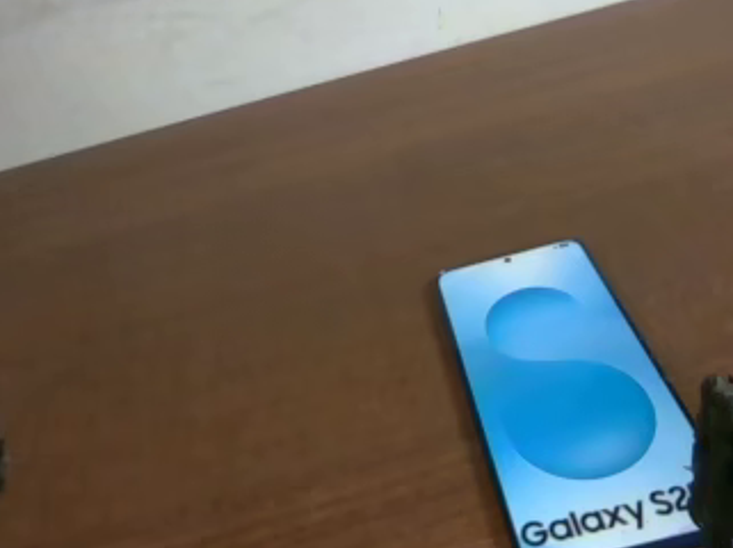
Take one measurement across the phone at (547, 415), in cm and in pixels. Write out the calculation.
True span ≈ 7.3 cm
Endpoints: (483, 434), (665, 381)
Span in pixels = √((665 - 483)² + (434 - 381)²) = 190 px
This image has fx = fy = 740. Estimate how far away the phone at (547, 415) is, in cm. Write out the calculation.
Distance = focal length · true span / span in pixels = 740 · 7.3 / 190 = 28.4 cm
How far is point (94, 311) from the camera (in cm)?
42.3
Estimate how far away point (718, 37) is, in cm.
53.2
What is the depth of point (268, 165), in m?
0.52
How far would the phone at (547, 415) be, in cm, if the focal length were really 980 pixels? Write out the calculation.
Distance = focal length · true span / span in pixels = 980 · 7.3 / 190 = 37.7 cm
